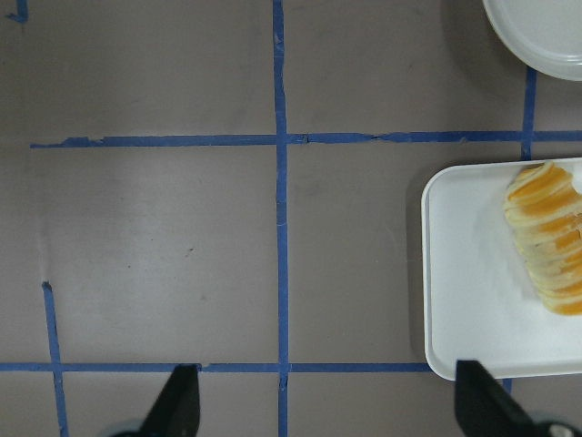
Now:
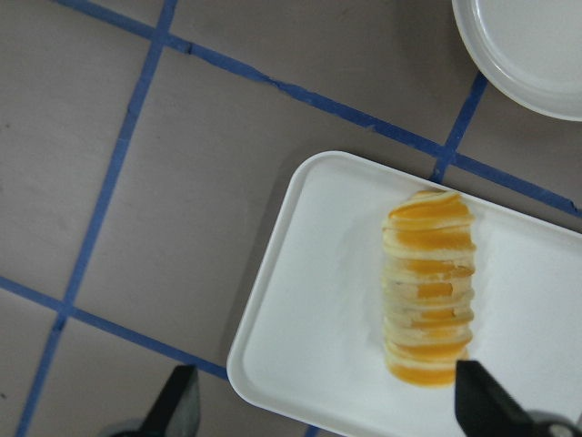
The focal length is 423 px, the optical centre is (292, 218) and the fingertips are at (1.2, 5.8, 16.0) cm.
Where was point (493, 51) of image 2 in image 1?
[534, 48]
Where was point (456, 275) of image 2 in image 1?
[579, 221]
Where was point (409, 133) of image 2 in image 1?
[493, 132]
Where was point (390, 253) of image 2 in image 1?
[521, 226]
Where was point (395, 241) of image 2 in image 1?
[522, 216]
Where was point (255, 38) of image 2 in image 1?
[352, 111]
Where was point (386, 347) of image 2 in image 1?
[542, 295]
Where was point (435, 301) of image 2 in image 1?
[572, 247]
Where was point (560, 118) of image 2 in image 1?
out of view
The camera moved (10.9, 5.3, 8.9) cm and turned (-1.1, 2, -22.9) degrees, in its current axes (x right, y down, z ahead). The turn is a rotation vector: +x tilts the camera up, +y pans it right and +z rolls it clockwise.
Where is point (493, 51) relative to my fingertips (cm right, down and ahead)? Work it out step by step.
In image 1: (534, 48)
Lens distortion: small
With the camera's turn undone = (534, 48) rotated by (1.1, -2, 22.9) degrees = (564, 146)
Shift in y = 146 − 51 = 95 px
Pixels from centre = 146 − 218 = -72 px
Depth = (focal length × move down − pixels from centre × move ahead) ÷ shift = (423 × 5.3 − (-72) × 8.9) ÷ 95 = (2241.9 − (-640.8)) ÷ 95 = 2882.7 ÷ 95 = 30.3 cm
Right of the camera = (x − centre x) × depth ÷ focal length = (493 − 292) × 30.3 ÷ 423 = 14.4 cm
Down from the camera = (y − centre y) × depth ÷ focal length = (51 − 218) × 30.3 ÷ 423 = -12.0 cm
From the fingertips = (right, down, depth) − fingertips = (14.4, -12.0, 30.3) − (1.2, 5.8, 16.0) = (13.2, -17.8, 14.3) cm
If I closed now, would that point be between the fingertips? no
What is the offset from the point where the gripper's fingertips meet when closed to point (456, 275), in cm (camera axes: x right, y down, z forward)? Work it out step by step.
In image 1: (579, 221)
Lens distortion: small
With the camera's turn undone = (579, 221) rotated by (1.1, -2, 22.9) degrees = (536, 319)
Shift in x = 536 − 456 = 80 px
Pixels from centre = 536 − 292 = 244 px
Depth = (focal length × move right − pixels from centre × move ahead) ÷ shift = (423 × 10.9 − 244 × 8.9) ÷ 80 = (4610.7 − 2171.6) ÷ 80 = 2439.1 ÷ 80 = 30.5 cm
Right of the camera = (x − centre x) × depth ÷ focal length = (456 − 292) × 30.5 ÷ 423 = 11.8 cm
Down from the camera = (y − centre y) × depth ÷ focal length = (275 − 218) × 30.5 ÷ 423 = 4.1 cm
From the fingertips = (right, down, depth) − fingertips = (11.8, 4.1, 30.5) − (1.2, 5.8, 16.0) = (10.6, -1.7, 14.5) cm
If I closed now, would that point be between the fingertips? no
